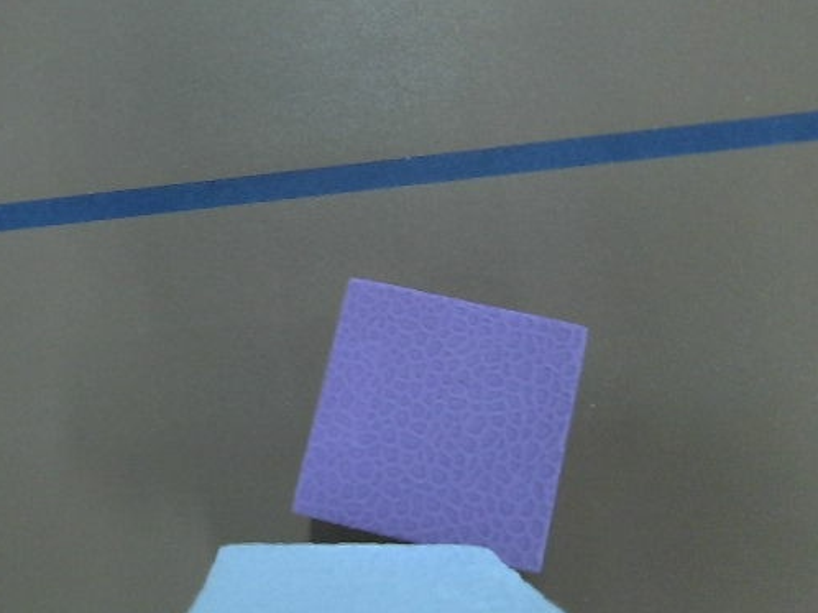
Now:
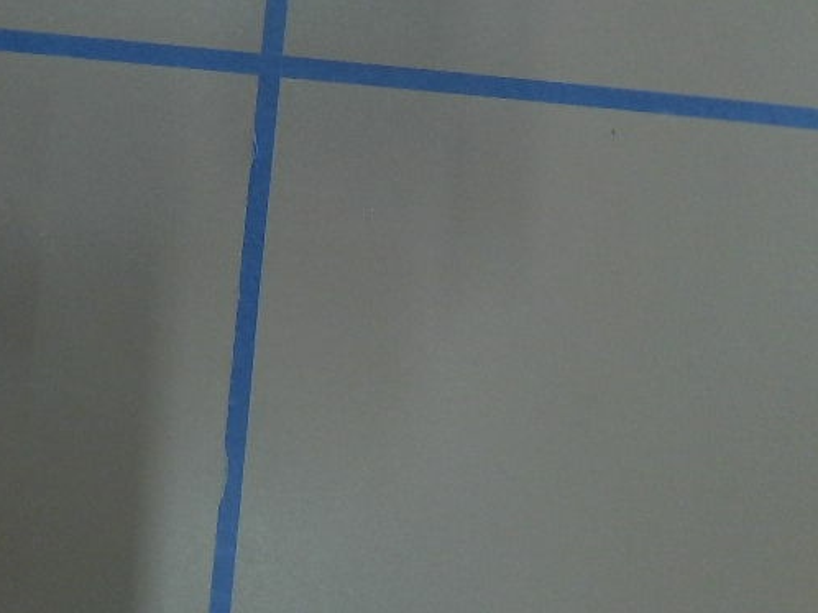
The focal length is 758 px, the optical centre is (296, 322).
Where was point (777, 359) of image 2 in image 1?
out of view
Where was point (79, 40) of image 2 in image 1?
[795, 120]
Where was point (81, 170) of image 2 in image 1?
out of view
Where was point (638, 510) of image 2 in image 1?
out of view
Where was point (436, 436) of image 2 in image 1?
out of view
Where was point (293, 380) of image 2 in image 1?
out of view
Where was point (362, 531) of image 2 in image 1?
out of view
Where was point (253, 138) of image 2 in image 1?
out of view
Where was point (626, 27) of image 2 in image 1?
out of view
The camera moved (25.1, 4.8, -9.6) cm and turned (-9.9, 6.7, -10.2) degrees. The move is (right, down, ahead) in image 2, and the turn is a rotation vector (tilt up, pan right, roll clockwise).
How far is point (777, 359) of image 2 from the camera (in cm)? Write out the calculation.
Same point in image 1: out of view, so can't triangulate
Depth: about 36.7 cm
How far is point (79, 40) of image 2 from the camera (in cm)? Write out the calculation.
Same point in image 1: (795, 120)
Lens distortion: small
Without the rotation = (795, 120) rotated by (9.9, -6.7, 10.2) degrees = (736, 77)
Disparity in x = 736 - 79 = 657 px
Pixels from centre = 736 - 296 = 440 px
Depth = (focal length * move right - pixels from centre * move ahead) / disparity = (758 * 25.1 - 440 * (-9.6)) / 657 = (19025.8 - (-4224)) / 657 = 23249.8 / 657 = 35.4 cm
